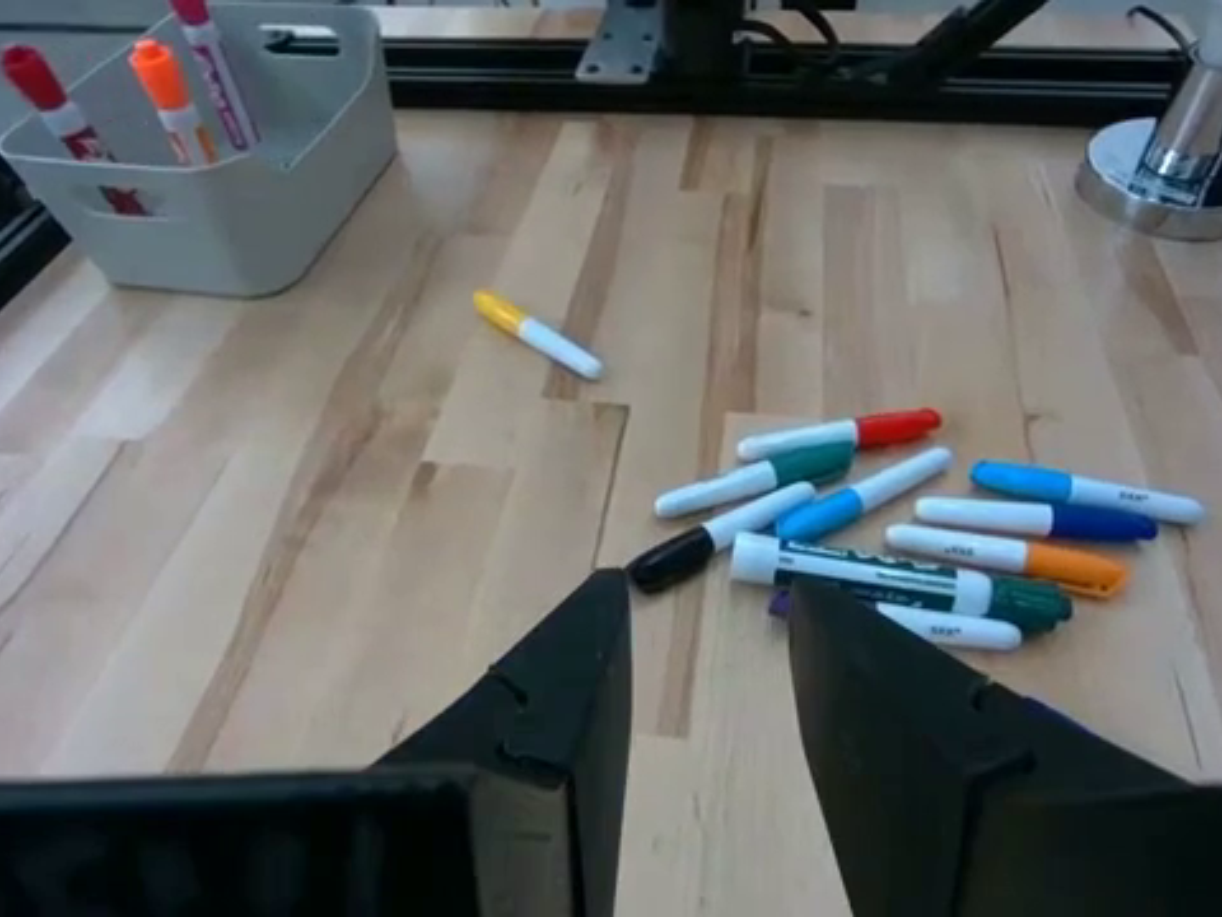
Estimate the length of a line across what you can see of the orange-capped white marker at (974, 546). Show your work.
Real size ≈ 8.4 cm
Edges: (893, 527), (1123, 582)
Size in the image = √((1123 − 893)² + (582 − 527)²) = 236 px
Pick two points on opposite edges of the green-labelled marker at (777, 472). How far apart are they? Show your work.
Real size ≈ 8.4 cm
Edges: (658, 500), (854, 455)
Size in the image = √((854 − 658)² + (500 − 455)²) = 201 px
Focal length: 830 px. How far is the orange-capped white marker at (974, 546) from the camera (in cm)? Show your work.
Depth = focal length × real size ÷ size in the image = 830 × 8.4 ÷ 236 = 29.5 cm
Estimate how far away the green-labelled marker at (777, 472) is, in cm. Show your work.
Depth = focal length × real size ÷ size in the image = 830 × 8.4 ÷ 201 = 34.7 cm
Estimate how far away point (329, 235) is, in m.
0.475
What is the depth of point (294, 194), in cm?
43.4
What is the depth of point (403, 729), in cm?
28.4
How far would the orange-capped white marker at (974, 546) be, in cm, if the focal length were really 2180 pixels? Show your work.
Depth = focal length × real size ÷ size in the image = 2180 × 8.4 ÷ 236 = 77.6 cm
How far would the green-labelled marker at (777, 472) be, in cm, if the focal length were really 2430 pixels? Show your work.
Depth = focal length × real size ÷ size in the image = 2430 × 8.4 ÷ 201 = 101.6 cm
